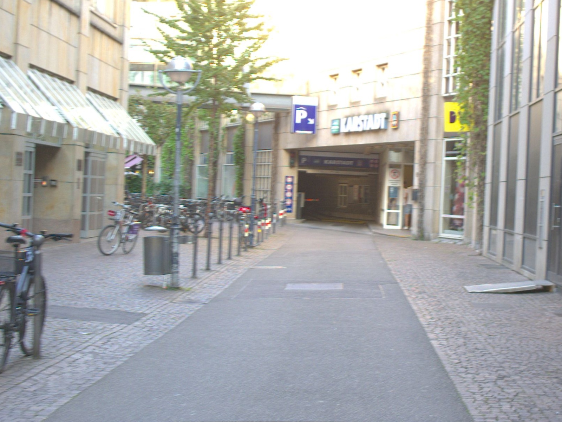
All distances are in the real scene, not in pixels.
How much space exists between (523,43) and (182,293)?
10702 mm

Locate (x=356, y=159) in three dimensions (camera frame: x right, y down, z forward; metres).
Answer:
(3.35, -2.26, 53.37)

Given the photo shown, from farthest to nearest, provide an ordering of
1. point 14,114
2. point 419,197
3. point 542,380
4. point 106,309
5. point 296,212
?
point 296,212 > point 419,197 > point 14,114 > point 106,309 > point 542,380

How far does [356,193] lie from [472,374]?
48991 millimetres

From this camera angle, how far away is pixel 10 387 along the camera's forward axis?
8.90 meters

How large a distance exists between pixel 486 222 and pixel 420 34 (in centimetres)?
1013

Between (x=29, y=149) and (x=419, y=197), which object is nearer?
(x=29, y=149)

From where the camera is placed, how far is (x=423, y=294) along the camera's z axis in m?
18.2

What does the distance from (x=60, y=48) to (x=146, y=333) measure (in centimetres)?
1439

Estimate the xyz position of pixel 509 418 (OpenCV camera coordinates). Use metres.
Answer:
(1.56, 1.40, 8.26)

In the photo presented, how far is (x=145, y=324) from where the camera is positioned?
13900 millimetres

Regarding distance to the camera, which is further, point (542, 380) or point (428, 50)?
point (428, 50)

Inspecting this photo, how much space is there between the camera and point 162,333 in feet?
43.3

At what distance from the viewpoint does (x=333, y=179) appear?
6284cm

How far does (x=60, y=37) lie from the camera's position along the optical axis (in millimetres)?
26299

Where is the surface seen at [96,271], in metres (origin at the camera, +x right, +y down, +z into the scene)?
(-3.24, 1.05, 21.02)

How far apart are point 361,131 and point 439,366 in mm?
34773

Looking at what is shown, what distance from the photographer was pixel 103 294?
55.9ft

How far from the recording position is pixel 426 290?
18950 mm

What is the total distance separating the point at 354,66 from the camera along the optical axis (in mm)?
46473

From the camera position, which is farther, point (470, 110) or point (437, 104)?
point (437, 104)

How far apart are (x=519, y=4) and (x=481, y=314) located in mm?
12002

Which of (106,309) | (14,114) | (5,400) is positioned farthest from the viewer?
(14,114)
